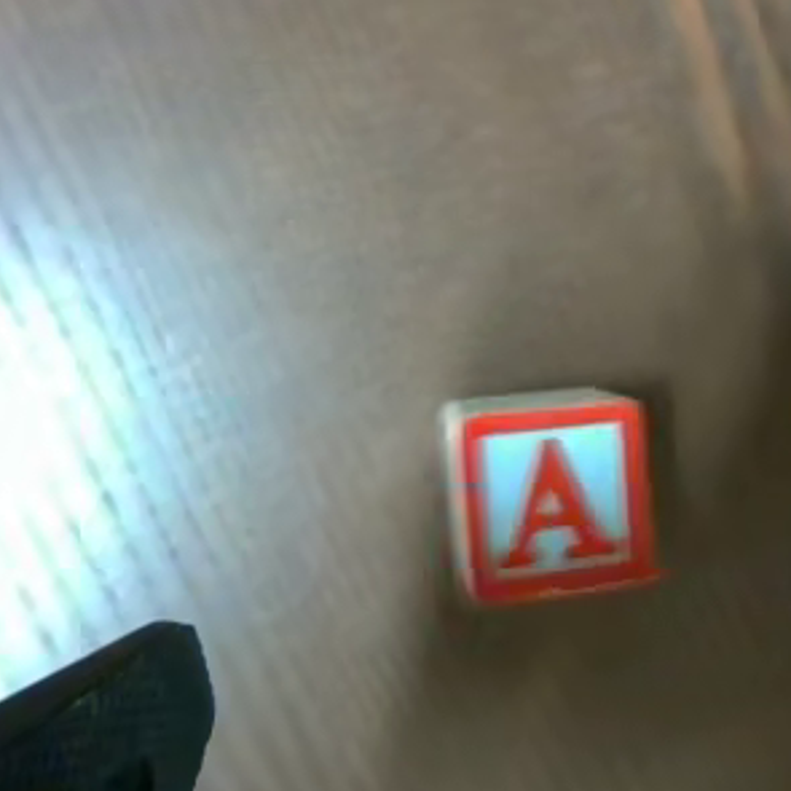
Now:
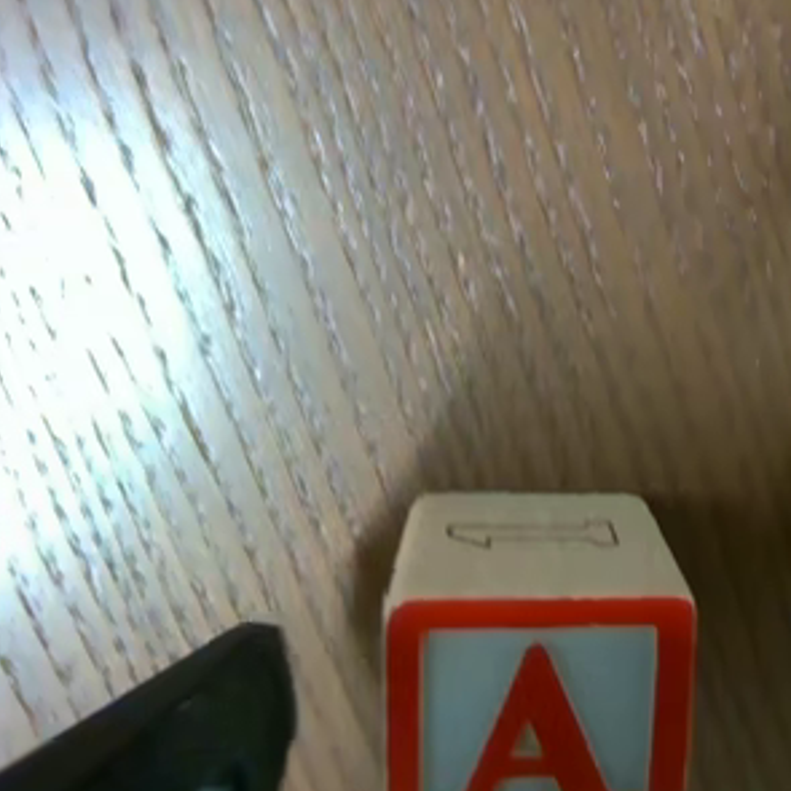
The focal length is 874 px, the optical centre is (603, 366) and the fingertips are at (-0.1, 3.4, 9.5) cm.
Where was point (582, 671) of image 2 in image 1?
[577, 454]
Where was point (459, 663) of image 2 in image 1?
[503, 456]
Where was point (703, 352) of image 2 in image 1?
[625, 288]
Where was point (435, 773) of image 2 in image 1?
[495, 531]
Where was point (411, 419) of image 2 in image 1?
[438, 352]
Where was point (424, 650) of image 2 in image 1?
[482, 450]
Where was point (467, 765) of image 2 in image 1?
[515, 522]
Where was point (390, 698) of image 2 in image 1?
[464, 484]
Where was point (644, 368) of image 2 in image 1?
[587, 302]
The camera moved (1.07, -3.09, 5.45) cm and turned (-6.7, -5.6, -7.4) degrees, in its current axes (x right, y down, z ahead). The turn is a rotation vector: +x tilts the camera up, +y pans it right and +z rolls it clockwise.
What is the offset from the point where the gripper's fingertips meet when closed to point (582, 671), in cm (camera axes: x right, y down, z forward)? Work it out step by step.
In image 1: (577, 454)
Lens distortion: small
With the camera's turn undone = (577, 454) rotated by (6.7, 5.6, 7.4) degrees = (658, 353)
Disparity in y = 353 − 671 = -318 px
Pixels from centre = 353 − 366 = -13 px
Depth = (focal length × move down − pixels from centre × move ahead) / disparity = (874 × (-3.09) − (-13) × 5.45) / (-318) = (-2700.66 − (-70.85)) / (-318) = -2629.81 / (-318) = 8.3 cm
Right of the camera = (x − centre x) × depth / focal length = (582 − 603) × 8.3 / 874 = -0.2 cm
Down from the camera = (y − centre y) × depth / focal length = (671 − 366) × 8.3 / 874 = 2.9 cm
Offset = (right, down, depth) − fingertips = (-0.2, 2.9, 8.3) − (-0.1, 3.4, 9.5) = (-0.1, -0.5, -1.2) cm
Would closing now pinch that exact spot? yes
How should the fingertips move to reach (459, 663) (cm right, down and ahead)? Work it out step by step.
In image 1: (503, 456)
Lens distortion: small
With the camera's turn undone = (503, 456) rotated by (6.7, 5.6, 7.4) degrees = (585, 345)
Disparity in y = 345 − 663 = -318 px
Pixels from centre = 345 − 366 = -21 px
Depth = (focal length × move down − pixels from centre × move ahead) / disparity = (874 × (-3.09) − (-21) × 5.45) / (-318) = (-2700.66 − (-114.45)) / (-318) = -2586.21 / (-318) = 8.1 cm
Right of the camera = (x − centre x) × depth / focal length = (459 − 603) × 8.1 / 874 = -1.3 cm
Down from the camera = (y − centre y) × depth / focal length = (663 − 366) × 8.1 / 874 = 2.8 cm
Offset = (right, down, depth) − fingertips = (-1.3, 2.8, 8.1) − (-0.1, 3.4, 9.5) = (-1.2, -0.6, -1.4) cm
Would closing now pinch that exact spot? maybe
